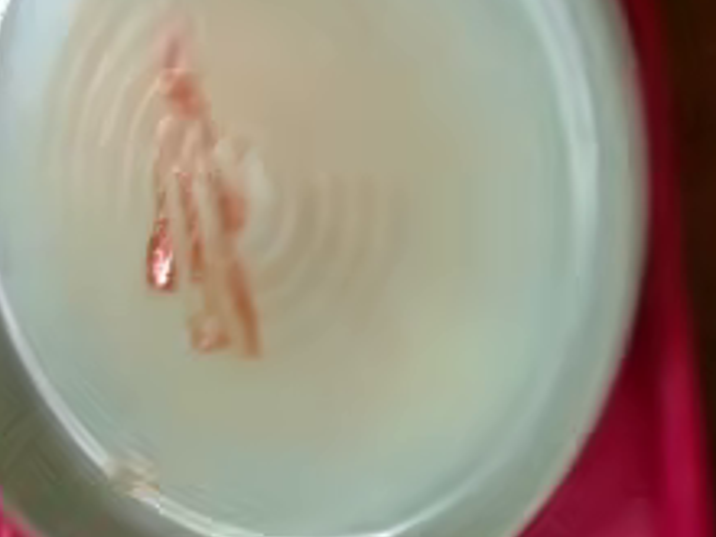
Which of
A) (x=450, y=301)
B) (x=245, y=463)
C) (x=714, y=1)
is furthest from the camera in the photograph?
(x=245, y=463)

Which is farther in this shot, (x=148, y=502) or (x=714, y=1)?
(x=148, y=502)

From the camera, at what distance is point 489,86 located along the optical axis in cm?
19.1

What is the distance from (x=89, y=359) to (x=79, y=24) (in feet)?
0.25

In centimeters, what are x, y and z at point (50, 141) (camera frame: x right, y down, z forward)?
(-6.9, -2.8, 24.3)

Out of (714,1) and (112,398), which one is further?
(112,398)

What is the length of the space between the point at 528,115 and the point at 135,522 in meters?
0.13

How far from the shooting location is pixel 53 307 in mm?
252

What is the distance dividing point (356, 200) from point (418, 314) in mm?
26

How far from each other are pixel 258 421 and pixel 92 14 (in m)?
0.09

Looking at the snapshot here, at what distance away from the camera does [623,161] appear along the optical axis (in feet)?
0.58

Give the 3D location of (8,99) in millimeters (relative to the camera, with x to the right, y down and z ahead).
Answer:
(-77, -37, 242)

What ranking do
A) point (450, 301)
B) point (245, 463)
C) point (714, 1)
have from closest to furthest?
1. point (714, 1)
2. point (450, 301)
3. point (245, 463)

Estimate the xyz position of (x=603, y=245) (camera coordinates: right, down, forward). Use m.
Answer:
(0.043, -0.004, 0.183)

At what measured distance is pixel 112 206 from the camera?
23.8cm

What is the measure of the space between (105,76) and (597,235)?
0.11 meters

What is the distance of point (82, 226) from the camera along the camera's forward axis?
244 mm

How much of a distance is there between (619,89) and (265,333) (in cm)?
9.5

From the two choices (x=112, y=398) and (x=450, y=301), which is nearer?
(x=450, y=301)

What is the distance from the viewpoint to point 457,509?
208mm

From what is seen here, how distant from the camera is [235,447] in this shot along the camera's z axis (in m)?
0.24

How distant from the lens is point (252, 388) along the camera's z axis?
0.23 metres

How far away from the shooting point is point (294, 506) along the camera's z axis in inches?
9.00
